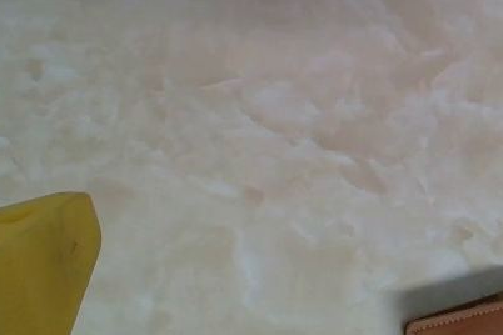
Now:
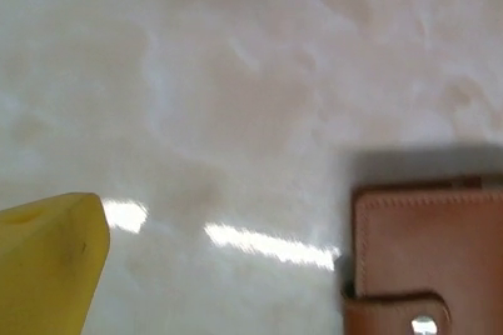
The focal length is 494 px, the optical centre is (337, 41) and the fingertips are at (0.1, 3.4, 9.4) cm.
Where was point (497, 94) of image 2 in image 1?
[491, 226]
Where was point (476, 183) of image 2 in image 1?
[493, 299]
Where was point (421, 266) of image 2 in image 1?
out of view
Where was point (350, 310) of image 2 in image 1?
out of view
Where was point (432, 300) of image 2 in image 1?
out of view
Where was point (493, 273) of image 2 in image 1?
out of view
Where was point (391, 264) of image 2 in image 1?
out of view
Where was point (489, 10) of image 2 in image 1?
[467, 165]
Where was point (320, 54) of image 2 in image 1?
[356, 222]
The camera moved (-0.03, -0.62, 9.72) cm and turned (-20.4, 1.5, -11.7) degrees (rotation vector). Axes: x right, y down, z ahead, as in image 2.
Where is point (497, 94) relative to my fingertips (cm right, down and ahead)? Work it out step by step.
Match in image 1: (491, 226)
Lens distortion: small
Without the rotation = (491, 226) rotated by (20.4, -1.5, 11.7) degrees = (446, 66)
Parallax in x = 446 − 497 = -51 px
Pixels from centre = 446 − 337 = 109 px
Depth = (focal length × move right − pixels from centre × move ahead) / parallax = (494 × (-0.03) − 109 × 9.72) / (-51) = (-14.82 − 1059.48) / (-51) = -1074.3 / (-51) = 21.1 cm
Right of the camera = (x − centre x) × depth / focal length = (497 − 337) × 21.1 / 494 = 6.8 cm
Down from the camera = (y − centre y) × depth / focal length = (94 − 41) × 21.1 / 494 = 2.3 cm
From the fingertips = (right, down, depth) − fingertips = (6.8, 2.3, 21.1) − (0.1, 3.4, 9.4) = (6.7, -1.1, 11.7) cm
Between the fingers? no
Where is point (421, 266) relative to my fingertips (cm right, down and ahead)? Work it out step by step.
Match in image 1: out of view, so can't triangulate
Depth ≈ 19.5 cm
Right of the camera = (x − centre x) × depth / focal length = (421 − 337) × 19.5 / 494 = 3.3 cm
Down from the camera = (y − centre y) × depth / focal length = (266 − 41) × 19.5 / 494 = 8.9 cm
From the fingertips = (right, down, depth) − fingertips = (3.3, 8.9, 19.5) − (0.1, 3.4, 9.4) = (3.2, 5.5, 10.1) cm
Between the fingers? no
